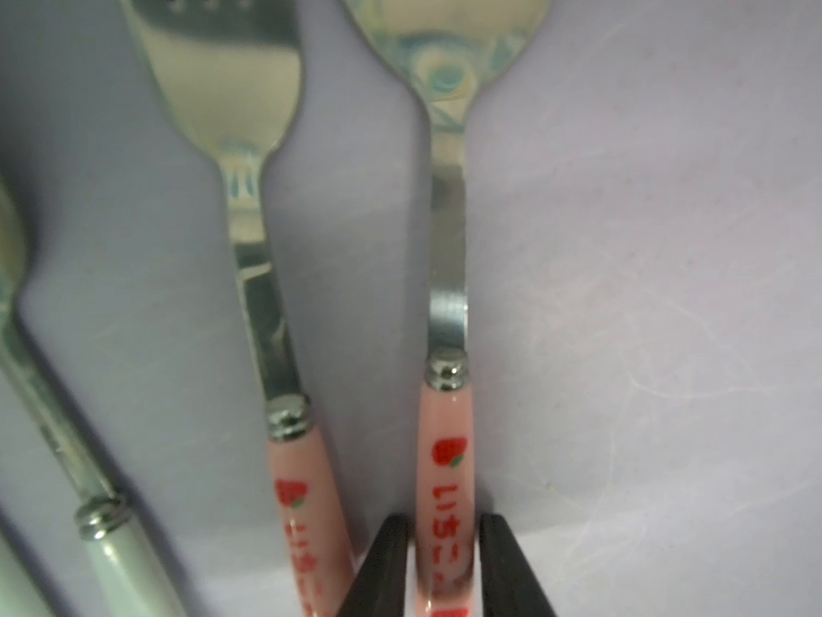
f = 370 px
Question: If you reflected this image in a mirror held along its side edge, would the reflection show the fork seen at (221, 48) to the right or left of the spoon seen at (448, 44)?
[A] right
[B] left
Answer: A

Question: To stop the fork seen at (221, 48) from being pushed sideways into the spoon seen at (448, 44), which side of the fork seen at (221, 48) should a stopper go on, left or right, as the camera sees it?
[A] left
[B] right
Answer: B

